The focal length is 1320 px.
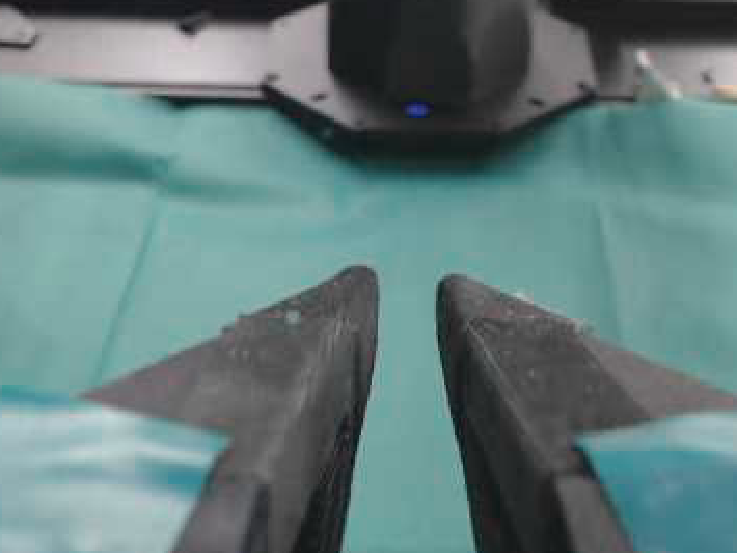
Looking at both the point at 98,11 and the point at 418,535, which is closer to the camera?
the point at 418,535

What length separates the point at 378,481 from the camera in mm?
512

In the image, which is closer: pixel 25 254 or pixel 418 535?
pixel 418 535

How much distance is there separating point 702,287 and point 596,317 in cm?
5.8

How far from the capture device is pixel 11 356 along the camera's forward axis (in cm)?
58.2

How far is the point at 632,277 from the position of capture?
63.0 centimetres

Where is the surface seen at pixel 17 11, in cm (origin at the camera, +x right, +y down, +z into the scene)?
(-24.4, -18.4, 91.5)

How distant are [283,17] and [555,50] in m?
0.21

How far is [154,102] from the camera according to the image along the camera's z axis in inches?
30.77

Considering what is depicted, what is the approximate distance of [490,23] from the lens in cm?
74.3

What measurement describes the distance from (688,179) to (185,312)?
0.28 m

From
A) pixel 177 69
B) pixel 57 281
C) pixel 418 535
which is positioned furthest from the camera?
pixel 177 69

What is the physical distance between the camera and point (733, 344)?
1.926 ft

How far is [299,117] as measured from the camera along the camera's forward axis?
76.0 centimetres

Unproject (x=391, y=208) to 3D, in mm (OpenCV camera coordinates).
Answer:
(12, -35, 691)

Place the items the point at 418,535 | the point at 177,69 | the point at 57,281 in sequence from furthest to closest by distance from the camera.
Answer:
the point at 177,69 → the point at 57,281 → the point at 418,535

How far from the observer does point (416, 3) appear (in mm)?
727

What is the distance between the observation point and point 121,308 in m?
0.61

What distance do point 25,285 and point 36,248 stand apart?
0.03 meters

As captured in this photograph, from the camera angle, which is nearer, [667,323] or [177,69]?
[667,323]

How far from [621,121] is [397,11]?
0.473ft

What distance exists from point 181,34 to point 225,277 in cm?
30.6

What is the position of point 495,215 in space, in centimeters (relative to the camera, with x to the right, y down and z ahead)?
(6.6, -3.2, 68.4)
